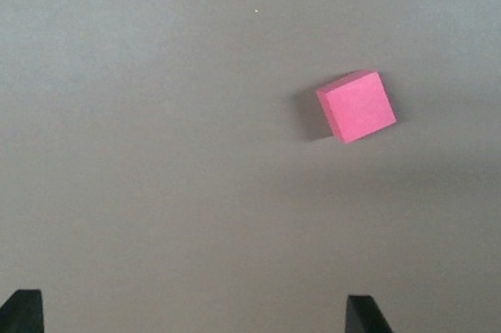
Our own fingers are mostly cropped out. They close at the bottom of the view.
The alignment correction needed for the red foam cube at x=356, y=105 in the tool frame is 14.6 centimeters to the right and 5.4 centimeters up.
The remaining forward travel before the fingers are even with the red foam cube at x=356, y=105 is 38.5 centimeters.
